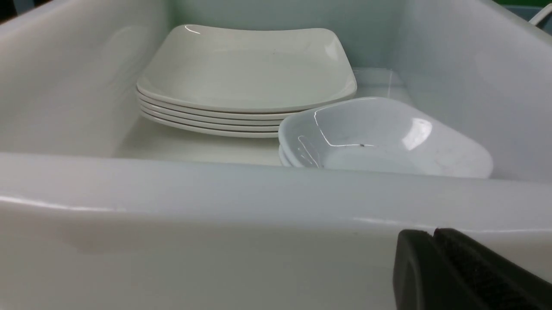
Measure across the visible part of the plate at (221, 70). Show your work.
Real size ≈ 23.7 cm
Edge pixels: (147, 67), (352, 72)
Size in pixels = √((352 - 147)² + (72 - 67)²) = 205 px
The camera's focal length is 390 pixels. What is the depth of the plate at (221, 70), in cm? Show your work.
Depth = focal length × real size / size in pixels = 390 × 23.7 / 205 = 45.1 cm
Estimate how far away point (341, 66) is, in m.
0.468
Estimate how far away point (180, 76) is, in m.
0.459
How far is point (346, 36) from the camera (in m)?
0.563
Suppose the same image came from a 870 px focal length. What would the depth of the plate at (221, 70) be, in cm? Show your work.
Depth = focal length × real size / size in pixels = 870 × 23.7 / 205 = 100.6 cm
